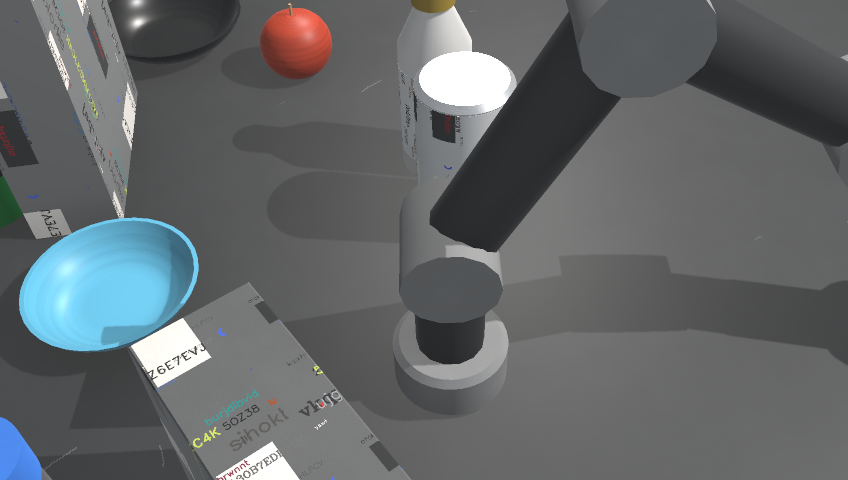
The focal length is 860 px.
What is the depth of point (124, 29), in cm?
79.8
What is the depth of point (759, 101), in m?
0.394
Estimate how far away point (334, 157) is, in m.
0.682
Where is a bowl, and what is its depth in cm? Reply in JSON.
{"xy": [109, 285], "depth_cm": 59.1}
